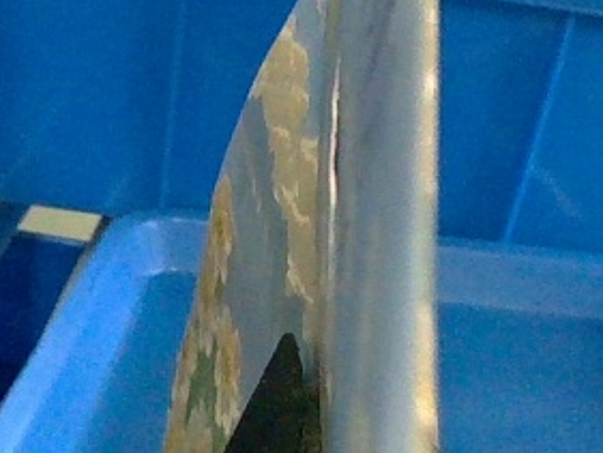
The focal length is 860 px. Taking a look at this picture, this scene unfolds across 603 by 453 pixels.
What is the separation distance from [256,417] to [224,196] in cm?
9.2

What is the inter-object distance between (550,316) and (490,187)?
0.248 ft

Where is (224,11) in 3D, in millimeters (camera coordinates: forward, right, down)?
(405, -37, -103)

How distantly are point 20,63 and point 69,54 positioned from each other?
26 millimetres

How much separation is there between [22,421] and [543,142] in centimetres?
28.3

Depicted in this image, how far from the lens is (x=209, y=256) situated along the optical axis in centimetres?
18.1

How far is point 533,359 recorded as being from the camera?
0.435 metres

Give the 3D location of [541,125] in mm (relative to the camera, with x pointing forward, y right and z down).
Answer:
(436, 120, -51)

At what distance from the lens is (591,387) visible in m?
0.422

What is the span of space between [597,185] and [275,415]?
40.8cm

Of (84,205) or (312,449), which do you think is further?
(84,205)

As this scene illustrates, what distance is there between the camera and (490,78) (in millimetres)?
424

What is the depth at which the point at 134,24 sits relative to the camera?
0.409 m

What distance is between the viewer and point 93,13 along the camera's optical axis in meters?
0.407

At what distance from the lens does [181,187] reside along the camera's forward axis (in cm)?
45.6

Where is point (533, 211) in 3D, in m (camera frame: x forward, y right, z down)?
(0.464, 0.122, -0.009)

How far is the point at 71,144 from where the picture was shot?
44.5cm

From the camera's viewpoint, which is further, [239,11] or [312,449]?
[239,11]

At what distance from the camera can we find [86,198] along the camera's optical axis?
0.461m

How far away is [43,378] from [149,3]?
183 millimetres
